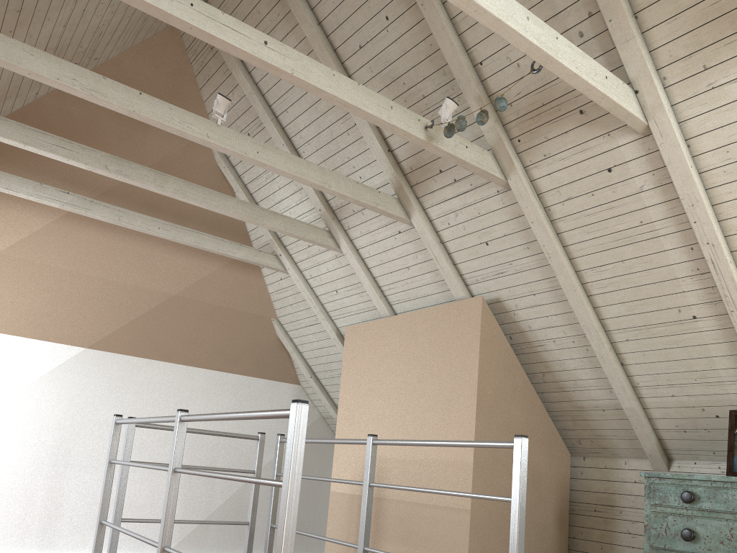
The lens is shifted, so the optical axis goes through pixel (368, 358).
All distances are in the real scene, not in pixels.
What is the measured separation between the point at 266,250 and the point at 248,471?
5.16 feet

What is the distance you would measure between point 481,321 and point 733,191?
1.19 m

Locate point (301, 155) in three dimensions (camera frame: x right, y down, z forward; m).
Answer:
(-0.35, -1.07, 3.32)

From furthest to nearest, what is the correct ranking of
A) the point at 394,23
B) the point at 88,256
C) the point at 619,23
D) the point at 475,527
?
the point at 88,256 → the point at 475,527 → the point at 394,23 → the point at 619,23

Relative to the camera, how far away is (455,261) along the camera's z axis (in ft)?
10.1

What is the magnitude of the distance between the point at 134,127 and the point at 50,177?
53 centimetres

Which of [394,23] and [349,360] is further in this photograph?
[349,360]

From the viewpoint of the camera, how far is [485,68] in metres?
2.38

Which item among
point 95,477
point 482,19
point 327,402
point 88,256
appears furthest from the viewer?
point 327,402

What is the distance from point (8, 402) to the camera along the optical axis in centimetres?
374

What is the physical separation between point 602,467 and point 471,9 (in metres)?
2.36

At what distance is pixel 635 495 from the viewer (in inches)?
121

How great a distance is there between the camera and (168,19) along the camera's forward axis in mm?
1787

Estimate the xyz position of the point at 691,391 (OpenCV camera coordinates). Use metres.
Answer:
(1.36, 0.14, 2.66)

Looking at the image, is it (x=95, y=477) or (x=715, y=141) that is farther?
(x=95, y=477)

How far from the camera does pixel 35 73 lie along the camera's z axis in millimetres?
2100

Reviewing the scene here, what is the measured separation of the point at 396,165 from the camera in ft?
9.61

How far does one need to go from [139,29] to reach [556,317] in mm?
2457

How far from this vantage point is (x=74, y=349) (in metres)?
3.98

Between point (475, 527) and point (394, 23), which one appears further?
point (475, 527)

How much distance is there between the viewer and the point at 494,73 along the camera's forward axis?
93.1 inches

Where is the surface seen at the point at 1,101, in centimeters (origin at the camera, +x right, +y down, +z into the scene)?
(-173, -122, 299)

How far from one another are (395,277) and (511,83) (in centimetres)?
129
